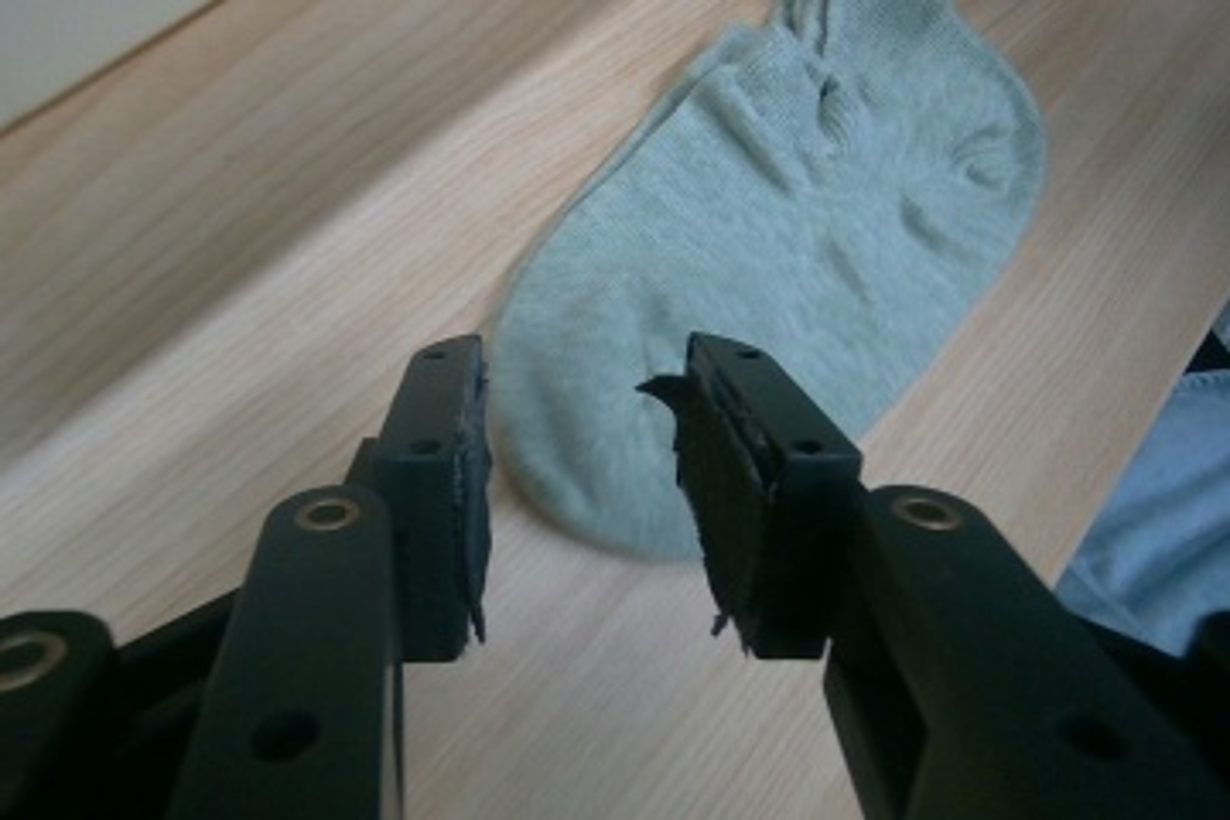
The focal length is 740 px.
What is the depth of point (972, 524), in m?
0.072
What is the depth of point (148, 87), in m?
0.130
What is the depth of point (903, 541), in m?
0.069
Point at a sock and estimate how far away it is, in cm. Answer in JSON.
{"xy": [797, 223], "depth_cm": 17.2}
